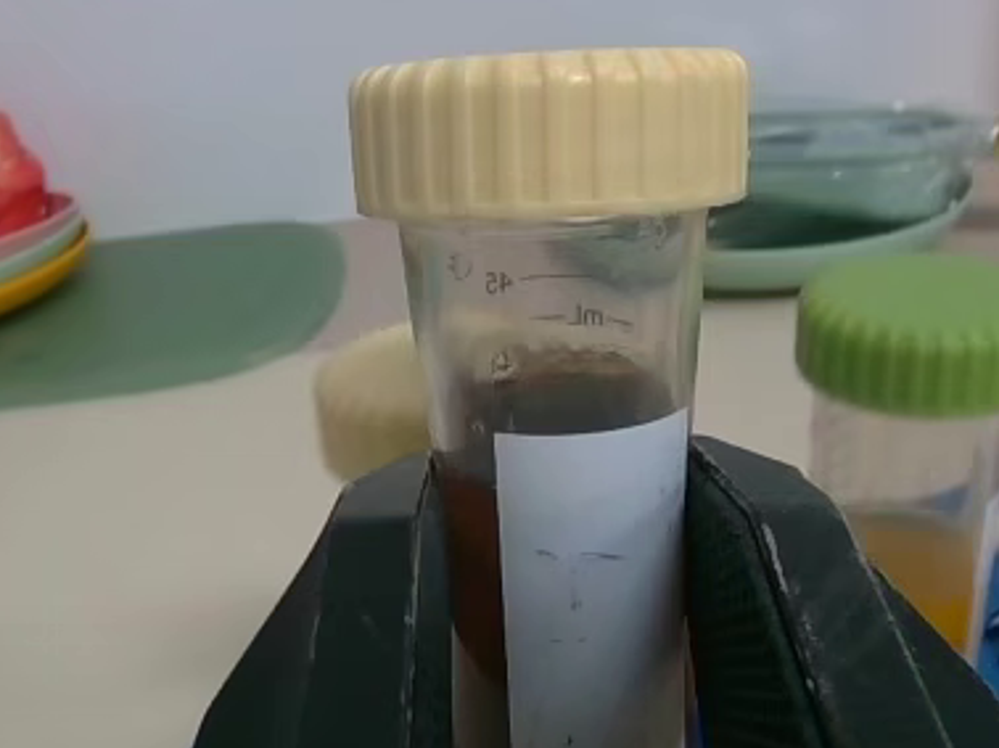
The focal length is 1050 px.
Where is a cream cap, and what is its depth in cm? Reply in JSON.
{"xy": [590, 130], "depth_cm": 7.5}
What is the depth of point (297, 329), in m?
0.47
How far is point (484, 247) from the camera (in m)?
0.08
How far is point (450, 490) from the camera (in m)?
0.09
